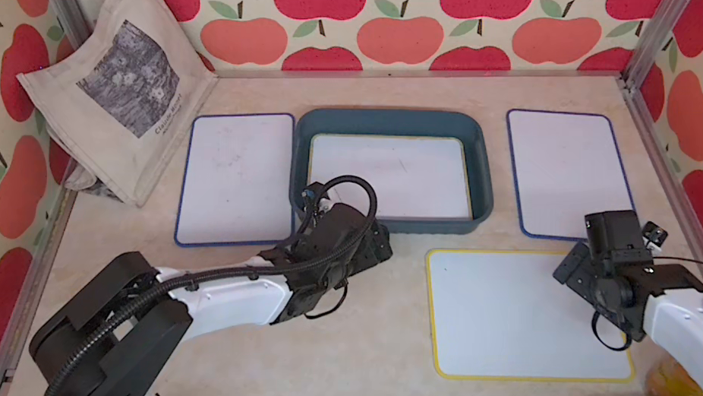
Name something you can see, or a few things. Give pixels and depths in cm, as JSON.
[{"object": "beige printed canvas bag", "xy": [117, 109], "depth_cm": 104.1}, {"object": "teal plastic storage box", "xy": [411, 122], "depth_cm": 106.8}]
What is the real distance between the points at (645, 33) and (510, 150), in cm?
40.8
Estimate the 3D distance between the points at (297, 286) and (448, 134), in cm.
56.3
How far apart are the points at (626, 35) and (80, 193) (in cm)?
115.6
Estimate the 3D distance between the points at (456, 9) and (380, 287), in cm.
58.6
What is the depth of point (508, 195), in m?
1.038
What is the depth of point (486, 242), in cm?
97.7
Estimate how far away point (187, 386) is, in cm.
82.7
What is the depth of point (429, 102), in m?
1.179
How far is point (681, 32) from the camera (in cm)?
112.9
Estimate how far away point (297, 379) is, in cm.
83.1
